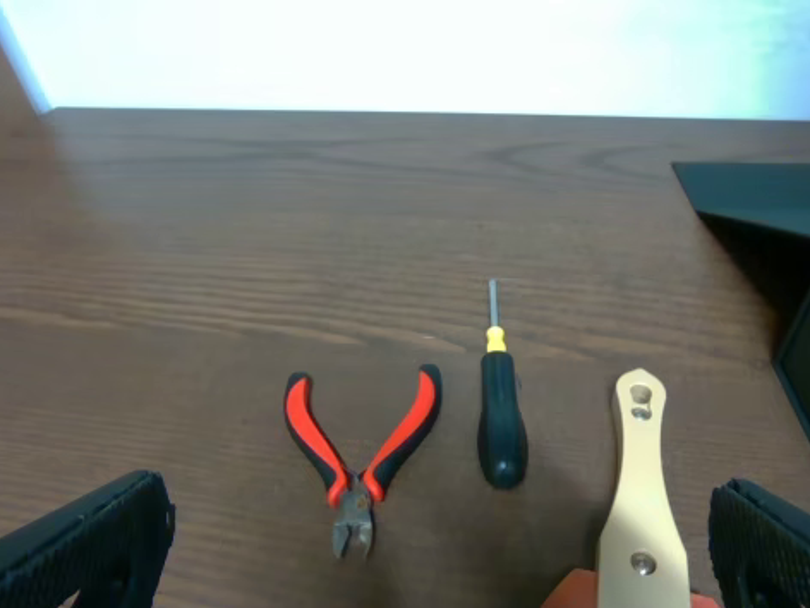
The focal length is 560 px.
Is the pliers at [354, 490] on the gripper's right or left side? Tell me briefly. The pliers at [354, 490] lies to the gripper's left.
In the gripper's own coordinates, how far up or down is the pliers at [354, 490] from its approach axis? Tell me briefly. Move the gripper 11.5 centimeters down.
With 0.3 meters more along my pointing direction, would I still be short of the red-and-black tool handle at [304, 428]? nope
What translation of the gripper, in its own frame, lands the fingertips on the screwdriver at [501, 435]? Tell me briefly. Go 2.8 centimeters right, 9.8 centimeters down and 14.1 centimeters forward.
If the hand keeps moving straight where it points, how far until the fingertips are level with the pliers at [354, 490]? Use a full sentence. The fingertips would draw even with the pliers at [354, 490] after a forward move of 12.3 centimeters.
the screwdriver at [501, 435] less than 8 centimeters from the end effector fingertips nope
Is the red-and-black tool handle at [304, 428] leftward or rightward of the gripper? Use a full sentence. To bring the tool in line with the red-and-black tool handle at [304, 428], nudge it left.
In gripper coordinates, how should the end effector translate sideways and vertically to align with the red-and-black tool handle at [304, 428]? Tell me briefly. It's 6.9 centimeters left and 10.3 centimeters down.
